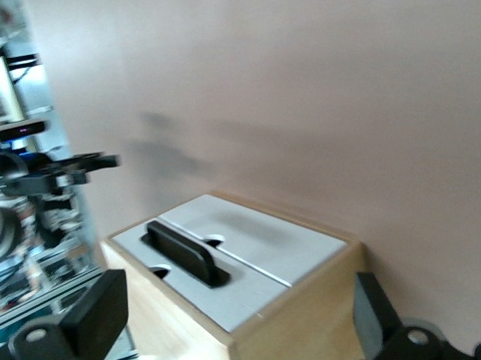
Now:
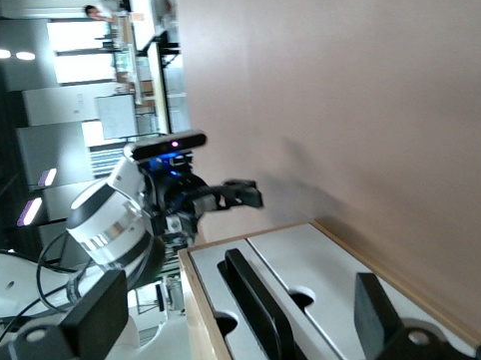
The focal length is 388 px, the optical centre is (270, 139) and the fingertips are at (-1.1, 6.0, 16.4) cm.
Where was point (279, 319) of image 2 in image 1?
[203, 253]
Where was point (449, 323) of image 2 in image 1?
[321, 230]
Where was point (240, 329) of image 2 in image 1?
[173, 272]
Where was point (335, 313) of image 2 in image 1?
[241, 243]
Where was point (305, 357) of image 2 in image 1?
[224, 271]
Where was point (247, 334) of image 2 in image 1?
[180, 273]
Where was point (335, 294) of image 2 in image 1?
[239, 233]
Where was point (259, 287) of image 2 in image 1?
[183, 239]
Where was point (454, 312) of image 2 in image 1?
[322, 221]
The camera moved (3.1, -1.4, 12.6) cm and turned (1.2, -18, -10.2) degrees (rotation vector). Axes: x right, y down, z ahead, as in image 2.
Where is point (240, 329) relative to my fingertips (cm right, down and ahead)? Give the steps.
Match in image 1: (173, 272)
Lens distortion: small
Without the rotation = (173, 272) rotated by (-1.2, 18, 10.2) degrees = (274, 268)
Parallax in y = 268 - 329 = -61 px
Pixels from centre = 268 - 139 = 129 px
Depth = (focal length * move down - pixels from centre * move ahead) / parallax = (388 * (-1.4) - 129 * 12.6) / (-61) = (-543.2 - 1625.4) / (-61) = -2168.6 / (-61) = 35.6 cm
Right of the camera ~ -2.8 cm
Down from the camera ~ 17.7 cm
From the fingertips = (right, down, depth) - fingertips = (-2.8, 17.7, 35.6) - (-1.1, 6.0, 16.4) = (-1.7, 11.7, 19.2) cm
Would closing now pinch that exact spot? no
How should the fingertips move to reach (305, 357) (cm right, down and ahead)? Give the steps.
Match in image 1: (224, 271)
Lens distortion: small
Without the rotation = (224, 271) rotated by (-1.2, 18, 10.2) degrees = (323, 281)
Parallax in y = 281 - 357 = -76 px
Pixels from centre = 281 - 139 = 142 px
Depth = (focal length * move down - pixels from centre * move ahead) / parallax = (388 * (-1.4) - 142 * 12.6) / (-76) = (-543.2 - 1789.2) / (-76) = -2332.4 / (-76) = 30.7 cm
Right of the camera ~ 2.9 cm
Down from the camera ~ 17.5 cm
From the fingertips = (right, down, depth) - fingertips = (2.9, 17.5, 30.7) - (-1.1, 6.0, 16.4) = (4.0, 11.5, 14.3) cm
Would closing now pinch that exact spot? no
